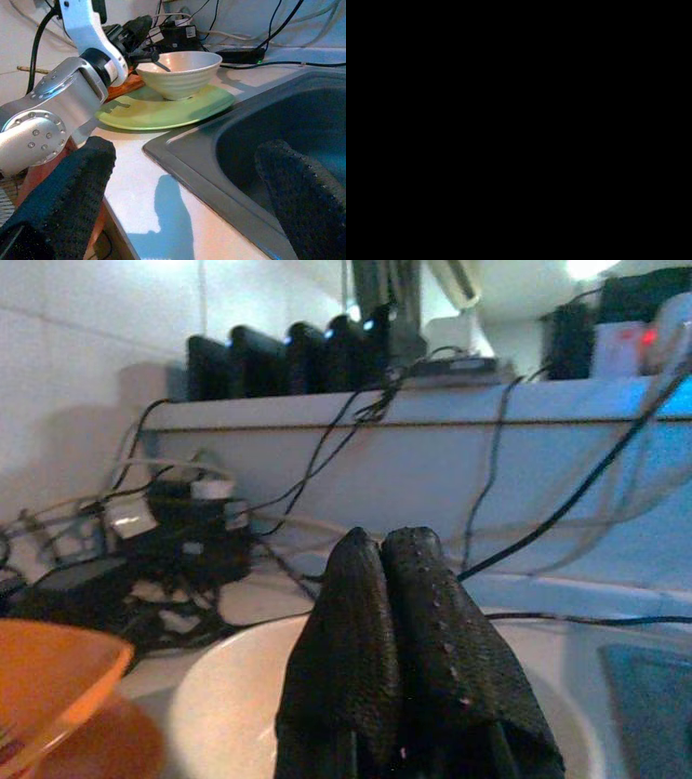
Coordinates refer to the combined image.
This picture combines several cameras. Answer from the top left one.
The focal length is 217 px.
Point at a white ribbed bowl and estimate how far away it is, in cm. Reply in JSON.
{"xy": [177, 73], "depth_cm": 34.0}
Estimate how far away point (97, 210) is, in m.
0.081
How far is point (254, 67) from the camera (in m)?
0.548
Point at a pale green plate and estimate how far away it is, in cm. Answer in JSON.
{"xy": [162, 113], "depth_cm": 36.4}
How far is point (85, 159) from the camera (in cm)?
7.6
